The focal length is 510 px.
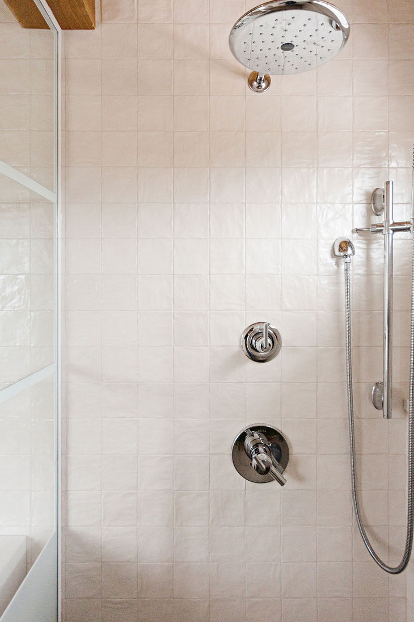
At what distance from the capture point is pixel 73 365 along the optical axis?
146cm

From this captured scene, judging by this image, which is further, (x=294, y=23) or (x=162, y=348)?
(x=162, y=348)

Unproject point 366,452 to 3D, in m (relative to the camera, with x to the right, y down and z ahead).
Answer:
(0.46, 0.41, 1.49)

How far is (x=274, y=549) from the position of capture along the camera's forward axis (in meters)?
1.48

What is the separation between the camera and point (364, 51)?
1.44 m

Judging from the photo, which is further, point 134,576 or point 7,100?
point 134,576

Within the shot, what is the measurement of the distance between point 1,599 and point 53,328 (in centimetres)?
65

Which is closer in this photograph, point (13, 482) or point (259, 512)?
point (13, 482)

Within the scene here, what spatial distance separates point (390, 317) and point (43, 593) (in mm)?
1157

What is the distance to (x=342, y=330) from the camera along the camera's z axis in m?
1.47

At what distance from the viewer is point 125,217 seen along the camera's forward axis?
1.44 metres

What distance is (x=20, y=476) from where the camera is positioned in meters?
1.13

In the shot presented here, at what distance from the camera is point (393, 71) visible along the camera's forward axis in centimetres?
145

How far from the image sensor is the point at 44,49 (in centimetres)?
128

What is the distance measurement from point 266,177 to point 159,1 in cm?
58

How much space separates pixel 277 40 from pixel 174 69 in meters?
0.48

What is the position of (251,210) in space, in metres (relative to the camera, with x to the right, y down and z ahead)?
(0.13, -0.29, 1.44)

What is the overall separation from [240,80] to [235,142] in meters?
0.17

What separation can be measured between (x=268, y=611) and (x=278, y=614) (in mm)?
30

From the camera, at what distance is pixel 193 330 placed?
1.46 meters

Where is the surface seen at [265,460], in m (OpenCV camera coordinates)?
(0.16, 0.40, 1.37)
